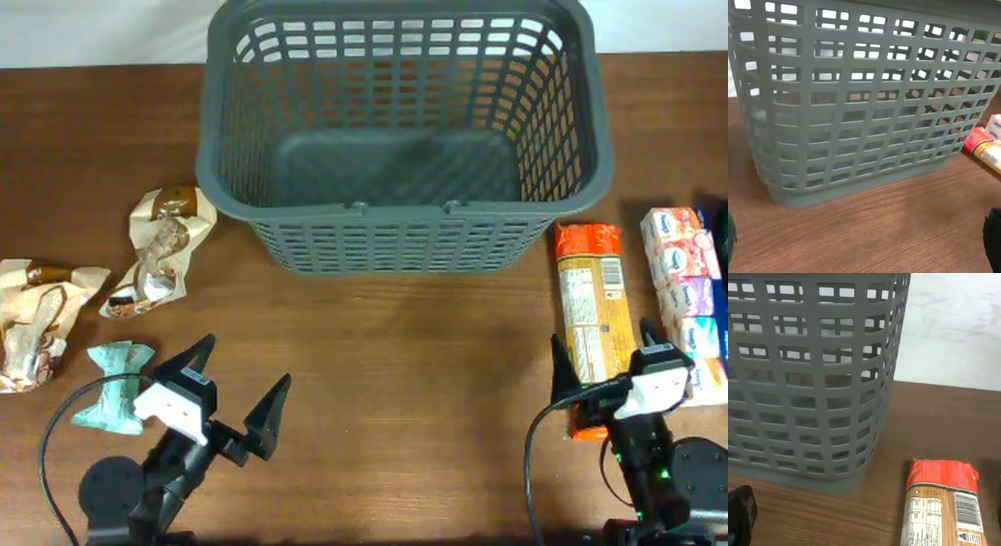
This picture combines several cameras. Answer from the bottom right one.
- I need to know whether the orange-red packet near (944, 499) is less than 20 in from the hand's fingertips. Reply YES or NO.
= YES
